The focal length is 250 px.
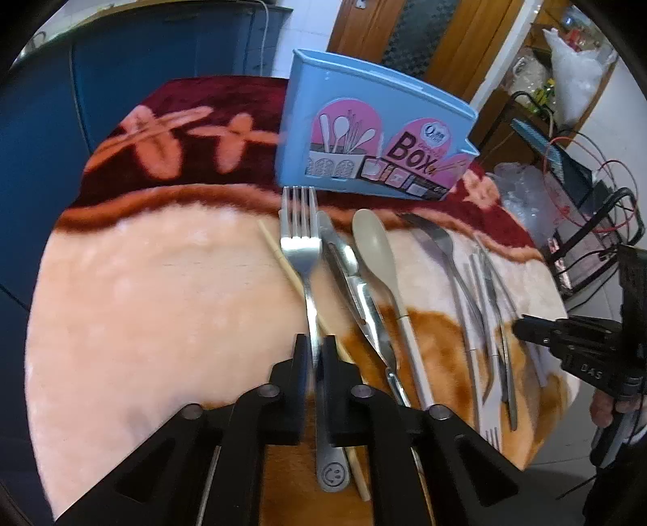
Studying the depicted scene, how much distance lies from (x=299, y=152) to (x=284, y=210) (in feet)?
0.156

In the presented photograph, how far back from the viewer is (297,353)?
10.2cm

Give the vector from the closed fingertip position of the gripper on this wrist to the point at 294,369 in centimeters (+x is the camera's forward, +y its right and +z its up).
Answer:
(-3.9, -0.9, 0.0)

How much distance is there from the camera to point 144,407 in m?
0.092

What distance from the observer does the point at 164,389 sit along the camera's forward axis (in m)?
0.101

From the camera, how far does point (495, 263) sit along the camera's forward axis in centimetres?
21.6

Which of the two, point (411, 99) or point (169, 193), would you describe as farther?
point (169, 193)

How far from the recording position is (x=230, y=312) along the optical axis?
0.428 feet

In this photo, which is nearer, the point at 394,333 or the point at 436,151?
the point at 394,333

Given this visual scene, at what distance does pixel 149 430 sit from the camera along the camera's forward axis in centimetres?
8.7

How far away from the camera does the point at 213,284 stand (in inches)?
5.30

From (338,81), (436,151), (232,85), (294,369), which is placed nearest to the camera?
(294,369)

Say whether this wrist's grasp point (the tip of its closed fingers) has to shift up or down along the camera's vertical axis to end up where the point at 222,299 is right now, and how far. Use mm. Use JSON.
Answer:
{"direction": "up", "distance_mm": 22}

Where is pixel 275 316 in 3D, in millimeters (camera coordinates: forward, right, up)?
(136, -23, -22)

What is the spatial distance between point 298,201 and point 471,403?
0.622ft

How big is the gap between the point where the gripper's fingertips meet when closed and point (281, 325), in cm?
2.2

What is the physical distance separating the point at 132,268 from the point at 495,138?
100.1cm

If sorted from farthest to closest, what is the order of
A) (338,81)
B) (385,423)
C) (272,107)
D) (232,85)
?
(232,85), (272,107), (338,81), (385,423)

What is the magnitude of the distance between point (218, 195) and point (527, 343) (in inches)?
11.91

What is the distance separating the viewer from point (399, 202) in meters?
0.221

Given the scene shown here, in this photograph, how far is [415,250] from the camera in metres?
0.187

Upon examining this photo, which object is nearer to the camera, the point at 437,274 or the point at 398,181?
the point at 437,274

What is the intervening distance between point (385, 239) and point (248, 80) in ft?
1.230

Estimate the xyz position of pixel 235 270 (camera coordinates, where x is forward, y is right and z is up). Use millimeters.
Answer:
(143, -49, 4)

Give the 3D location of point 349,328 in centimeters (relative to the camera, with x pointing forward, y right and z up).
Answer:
(14.3, 1.8, -3.0)

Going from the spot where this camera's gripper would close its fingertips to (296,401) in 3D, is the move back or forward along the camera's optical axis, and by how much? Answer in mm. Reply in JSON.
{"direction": "back", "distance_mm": 56}
